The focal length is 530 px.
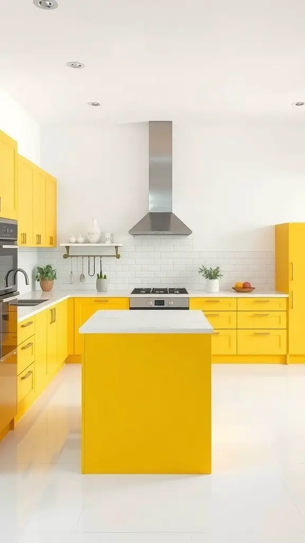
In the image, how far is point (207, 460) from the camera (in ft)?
10.7

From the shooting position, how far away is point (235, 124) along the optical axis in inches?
263

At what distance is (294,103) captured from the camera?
18.8 ft

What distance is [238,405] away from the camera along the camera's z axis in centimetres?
469

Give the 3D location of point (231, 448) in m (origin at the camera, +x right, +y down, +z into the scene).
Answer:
(0.54, 1.22, 3.66)

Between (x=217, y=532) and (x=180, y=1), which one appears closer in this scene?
(x=217, y=532)

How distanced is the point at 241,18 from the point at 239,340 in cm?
367

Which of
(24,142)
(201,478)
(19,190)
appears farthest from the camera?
(24,142)

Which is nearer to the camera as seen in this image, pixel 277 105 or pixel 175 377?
pixel 175 377

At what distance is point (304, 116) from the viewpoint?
632 centimetres

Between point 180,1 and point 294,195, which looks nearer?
point 180,1

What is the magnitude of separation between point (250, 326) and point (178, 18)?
3.66 metres

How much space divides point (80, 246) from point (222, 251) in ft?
5.97

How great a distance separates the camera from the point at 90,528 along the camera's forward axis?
2.61m

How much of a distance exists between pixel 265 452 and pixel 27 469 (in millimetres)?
1571

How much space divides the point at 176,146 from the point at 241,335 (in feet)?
8.29

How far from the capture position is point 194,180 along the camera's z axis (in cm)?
681

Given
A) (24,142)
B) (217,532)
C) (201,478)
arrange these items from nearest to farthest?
1. (217,532)
2. (201,478)
3. (24,142)

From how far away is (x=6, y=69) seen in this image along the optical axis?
15.1ft

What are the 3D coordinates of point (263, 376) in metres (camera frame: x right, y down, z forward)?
(1.20, 1.14, 5.73)

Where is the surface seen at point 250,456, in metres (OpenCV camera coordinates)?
(0.65, 1.22, 3.52)

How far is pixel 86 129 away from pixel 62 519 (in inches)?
202

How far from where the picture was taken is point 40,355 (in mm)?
4770
